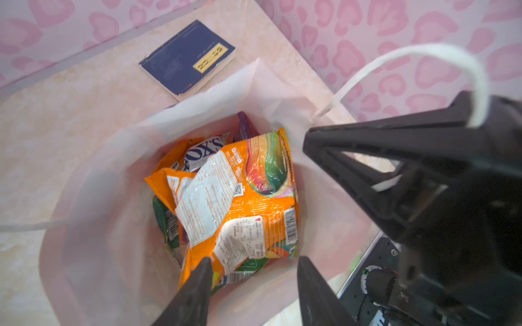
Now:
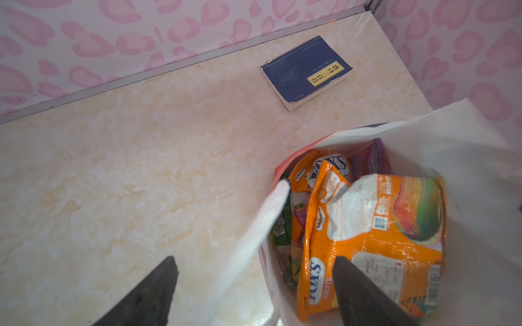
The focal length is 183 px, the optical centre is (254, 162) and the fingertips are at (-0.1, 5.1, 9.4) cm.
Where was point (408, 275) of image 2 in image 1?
[267, 226]
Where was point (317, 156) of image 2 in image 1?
[189, 145]
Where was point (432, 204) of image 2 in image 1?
[278, 156]
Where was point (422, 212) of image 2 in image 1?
[269, 167]
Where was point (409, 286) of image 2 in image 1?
[270, 235]
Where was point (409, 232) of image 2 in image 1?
[262, 189]
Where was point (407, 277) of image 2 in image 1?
[267, 228]
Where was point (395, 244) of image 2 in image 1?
[253, 203]
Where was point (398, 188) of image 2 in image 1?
[246, 152]
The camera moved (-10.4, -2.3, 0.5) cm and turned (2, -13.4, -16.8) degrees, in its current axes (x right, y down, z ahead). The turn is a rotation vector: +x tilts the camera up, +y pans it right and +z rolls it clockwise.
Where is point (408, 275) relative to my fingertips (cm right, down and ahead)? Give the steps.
Match in image 1: (267, 226)
Lens distortion: small
Without the rotation = (267, 226) rotated by (-2, 13.4, 16.8) degrees = (290, 243)
Parallax in x = 290 - 408 = -118 px
Pixels from centre = 290 - 254 = 36 px
Depth = (focal length × move right - pixels from centre × move ahead) / parallax = (183 × (-10.4) - 36 × 0.5) / (-118) = (-1903.2 - 18) / (-118) = -1921.2 / (-118) = 16.3 cm
Right of the camera ≈ 13.8 cm
Down from the camera ≈ 9.4 cm
Offset = (right, down, depth) - fingertips = (13.8, 9.4, 16.3) - (-0.1, 5.1, 9.4) = (13.9, 4.3, 6.9) cm
If I closed now, would that point be between the fingertips? no
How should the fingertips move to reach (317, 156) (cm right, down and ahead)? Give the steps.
Match in image 1: (189, 145)
Lens distortion: small
Without the rotation = (189, 145) rotated by (-2, 13.4, 16.8) degrees = (240, 141)
Parallax in x = 240 - 317 = -77 px
Pixels from centre = 240 - 254 = -14 px
Depth = (focal length × move right - pixels from centre × move ahead) / parallax = (183 × (-10.4) - (-14) × 0.5) / (-77) = (-1903.2 - (-7)) / (-77) = -1896.2 / (-77) = 24.6 cm
Right of the camera = (x - centre x) × depth / focal length = (317 - 254) × 24.6 / 183 = 8.5 cm
Down from the camera = (y - centre y) × depth / focal length = (156 - 162) × 24.6 / 183 = -0.8 cm
Offset = (right, down, depth) - fingertips = (8.5, -0.8, 24.6) - (-0.1, 5.1, 9.4) = (8.6, -5.9, 15.2) cm
If I closed now, would that point be between the fingertips? no
